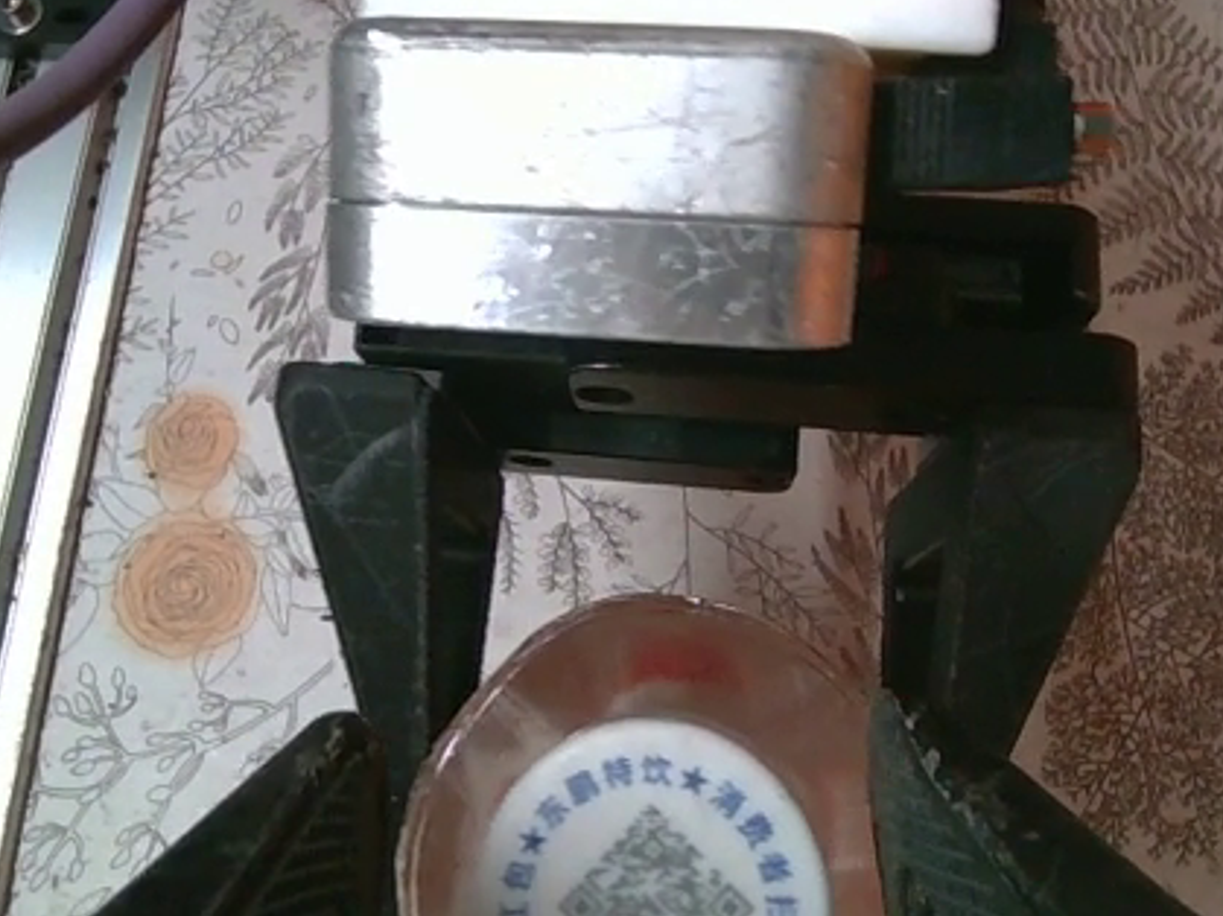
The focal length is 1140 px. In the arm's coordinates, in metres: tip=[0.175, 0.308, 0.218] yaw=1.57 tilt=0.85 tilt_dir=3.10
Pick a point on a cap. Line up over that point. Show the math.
Cap: at (646, 908)
Going straight down, the gripper lands at: (629, 758)
Error right in the picture ≈ 0.001 m
Error up in the picture ≈ -0.011 m
Picture right, in the arm's axes = (cos(yaw), sin(yaw)) = (cos(1.57), sin(1.57)) = (0.001, 1.000)
Picture up, in the arm's axes = (-sin(yaw), cos(yaw)) = (-1.000, 0.001)
Move = error right × picture right + error up × picture up = 0.001 × (0.001, 1.000) + (-0.011) × (-1.000, 0.001) = (0.011, 0.001) m
Target = tip + move = (0.175, 0.308) + (0.011, 0.001) = (0.186, 0.309) m
Length of the move = √(0.011² + 0.001²) = 0.011 m
Lined up before the move (within 0.02 m)? 0.011 < 0.02, so yes
